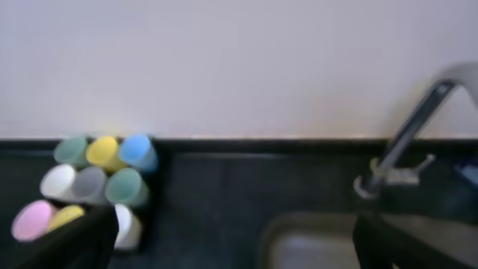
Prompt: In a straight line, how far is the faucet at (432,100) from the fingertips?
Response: 33.0 cm

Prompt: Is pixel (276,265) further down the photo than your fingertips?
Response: yep

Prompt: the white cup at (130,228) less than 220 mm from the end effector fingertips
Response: nope

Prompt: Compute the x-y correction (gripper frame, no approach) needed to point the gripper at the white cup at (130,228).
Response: left by 20.8 cm; down by 29.6 cm

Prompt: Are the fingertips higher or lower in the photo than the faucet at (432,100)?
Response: lower

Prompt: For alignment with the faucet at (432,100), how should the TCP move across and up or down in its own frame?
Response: right by 24.1 cm; down by 3.1 cm

